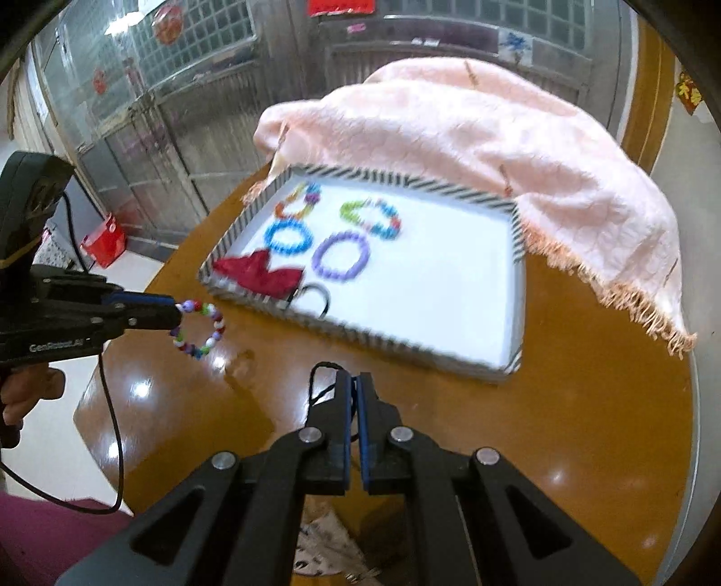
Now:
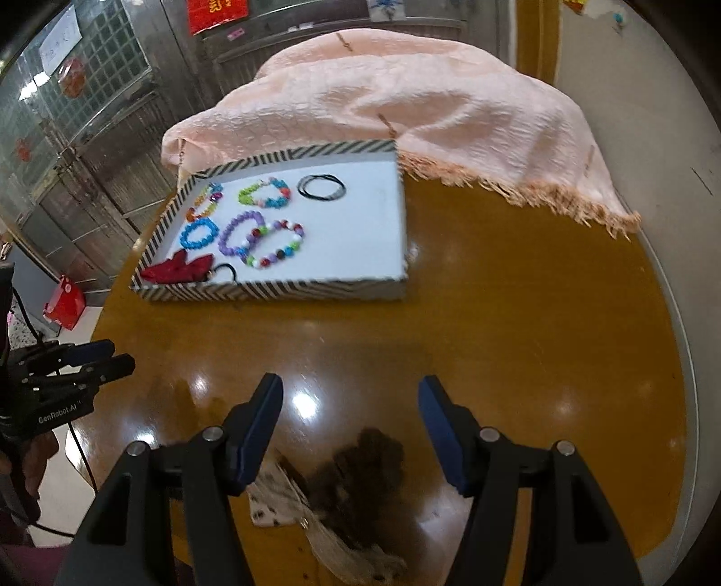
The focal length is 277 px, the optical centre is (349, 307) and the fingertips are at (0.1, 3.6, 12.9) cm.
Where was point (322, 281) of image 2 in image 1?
[436, 353]
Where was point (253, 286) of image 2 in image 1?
[357, 333]
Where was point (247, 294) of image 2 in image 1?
[345, 337]
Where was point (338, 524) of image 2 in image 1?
[388, 581]
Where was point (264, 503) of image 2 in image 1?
[311, 555]
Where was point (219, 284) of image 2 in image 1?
[313, 315]
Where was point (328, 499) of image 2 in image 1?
[385, 559]
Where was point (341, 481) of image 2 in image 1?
[401, 544]
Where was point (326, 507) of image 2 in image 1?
[382, 566]
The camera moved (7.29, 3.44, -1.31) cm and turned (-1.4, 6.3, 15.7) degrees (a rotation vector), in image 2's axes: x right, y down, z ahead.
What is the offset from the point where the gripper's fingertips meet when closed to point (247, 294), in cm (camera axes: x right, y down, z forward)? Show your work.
Same point in image 1: (345, 337)
Lens distortion: small
With the camera's turn undone = (345, 337) rotated by (1.4, -6.3, -15.7) degrees = (322, 335)
Disparity in x = 322 − 247 = 75 px
Pixels from centre = 322 − 349 = -27 px
Depth = (focal length × move right − pixels from centre × move ahead) / disparity = (277 × 7.29 − (-27) × (-1.31)) / 75 = (2019.33 − 35.37) / 75 = 1983.96 / 75 = 26.5 cm
Right of the camera ≈ -10.1 cm
Down from the camera ≈ -1.3 cm
From the fingertips = (right, down, depth) − fingertips = (-10.1, -1.3, 26.5) − (0.1, 3.6, 12.9) = (-10.2, -4.9, 13.6) cm
If I closed now, would that point be between the fingertips? no
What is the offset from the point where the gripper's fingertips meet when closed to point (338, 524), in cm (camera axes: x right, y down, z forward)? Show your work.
Same point in image 1: (388, 581)
Lens distortion: too large to triangulate
Depth by eye ≈ 14.3 cm
Right of the camera ≈ -0.7 cm
Down from the camera ≈ 14.4 cm
From the fingertips = (right, down, depth) − fingertips = (-0.7, 14.4, 14.3) − (0.1, 3.6, 12.9) = (-0.8, 10.8, 1.4) cm
If I closed now, would that point be between the fingertips? no
